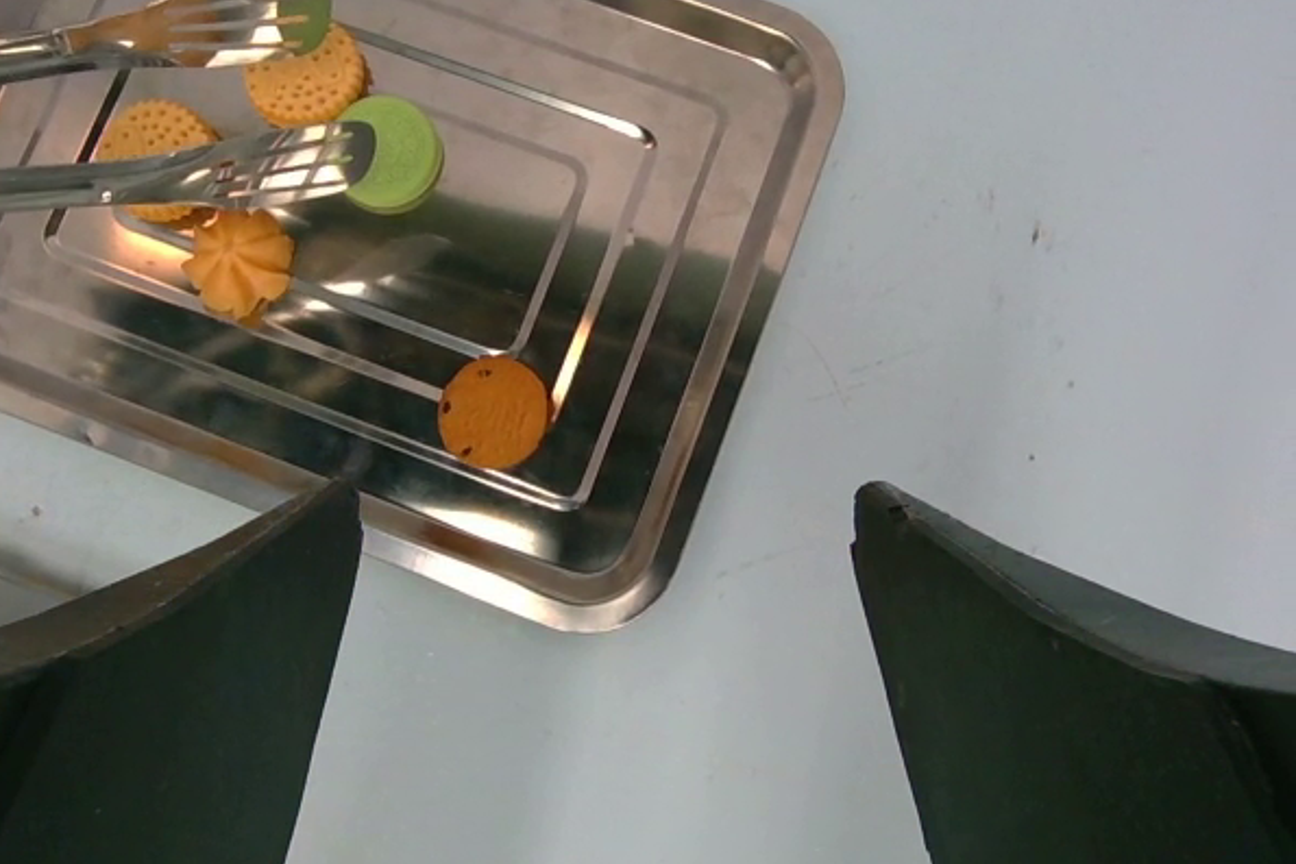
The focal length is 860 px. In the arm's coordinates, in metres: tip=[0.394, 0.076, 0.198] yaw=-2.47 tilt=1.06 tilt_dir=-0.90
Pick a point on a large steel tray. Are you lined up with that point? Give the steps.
Large steel tray: at (634, 114)
Spot straight below the gripper: (611, 529)
Gap right in the image ≈ 0.011 m
Gap up in the image ≈ 0.166 m
Image right, in the arm's axes = (cos(yaw), sin(yaw)) = (cos(-2.47), sin(-2.47)) = (-0.783, -0.622)
Image up, in the arm's axes = (-sin(yaw), cos(yaw)) = (0.622, -0.783)
Move = gap right * image right + gap up * image up = 0.011 * (-0.783, -0.622) + 0.166 * (0.622, -0.783) = (0.095, -0.137) m
Goal = tip + move = (0.394, 0.076) + (0.095, -0.137) = (0.489, -0.061) m
Length of the move = sqrt(0.095^2 + (-0.137)^2) = 0.167 m
Lined up (within 0.02 m)? 0.167 >= 0.02, so no
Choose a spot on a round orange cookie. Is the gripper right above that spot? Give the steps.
Round orange cookie: at (151, 127)
Spot straight below the gripper: (611, 529)
Gap right in the image ≈ -0.181 m
Gap up in the image ≈ 0.158 m
Image right, in the arm's axes = (cos(yaw), sin(yaw)) = (cos(-2.47), sin(-2.47)) = (-0.783, -0.622)
Image up, in the arm's axes = (-sin(yaw), cos(yaw)) = (0.622, -0.783)
Move = gap right * image right + gap up * image up = -0.181 * (-0.783, -0.622) + 0.158 * (0.622, -0.783) = (0.240, -0.011) m
Goal = tip + move = (0.394, 0.076) + (0.240, -0.011) = (0.634, 0.065) m
Length of the move = sqrt(0.240^2 + (-0.011)^2) = 0.240 m
Lined up (within 0.02 m)? 0.240 >= 0.02, so no
